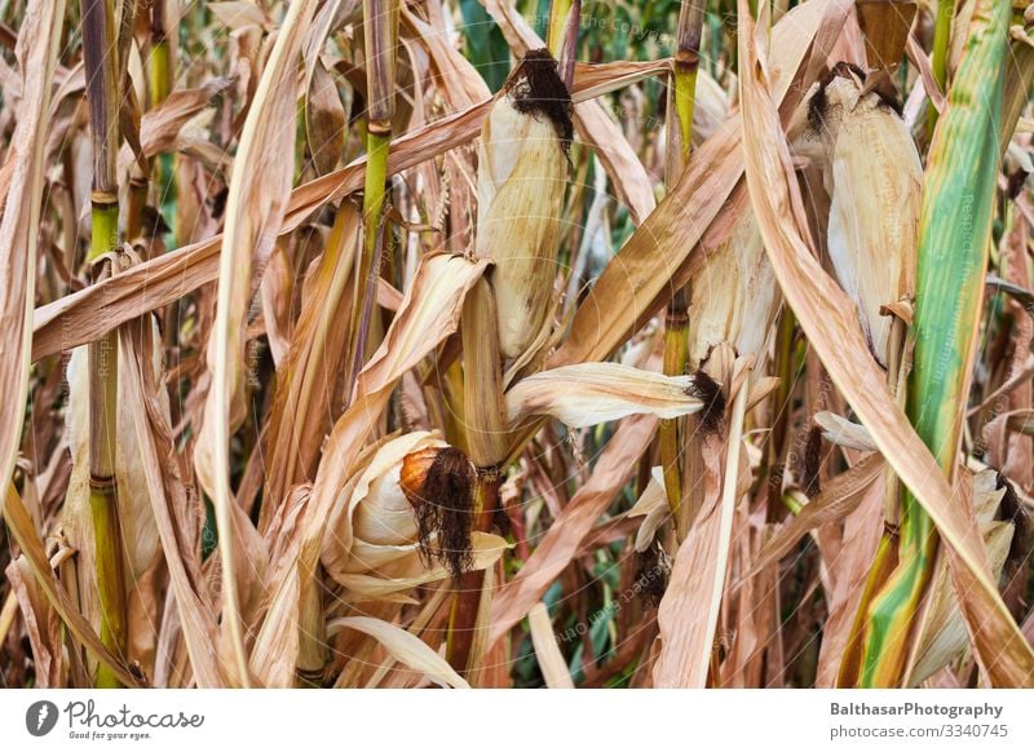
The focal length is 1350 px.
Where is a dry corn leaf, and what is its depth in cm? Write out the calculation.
Pixel: (203, 255)
Endpoints: (32, 343), (653, 69)
Span in the image = sqrt((653 - 32)**2 + (343 - 69)**2) = 679 px
True span ~ 54.4 cm
Depth = focal length * true span / span in the image = 1350 * 54.4 / 679 = 108.2 cm
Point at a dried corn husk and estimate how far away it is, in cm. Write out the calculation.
Pixel: (524, 195)
Endpoints: (513, 355), (534, 51)
Span in the image = sqrt((534 - 513)**2 + (355 - 51)**2) = 305 px
True span ~ 23.5 cm
Depth = focal length * true span / span in the image = 1350 * 23.5 / 305 = 104.0 cm
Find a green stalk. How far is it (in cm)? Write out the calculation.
Pixel: (105, 463)
Endpoints: (97, 199), (109, 684)
Span in the image = sqrt((109 - 97)**2 + (684 - 199)**2) = 485 px
True span ~ 39.6 cm
Depth = focal length * true span / span in the image = 1350 * 39.6 / 485 = 110.2 cm
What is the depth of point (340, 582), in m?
1.058
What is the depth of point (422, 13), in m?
1.148
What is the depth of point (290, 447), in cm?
111.7
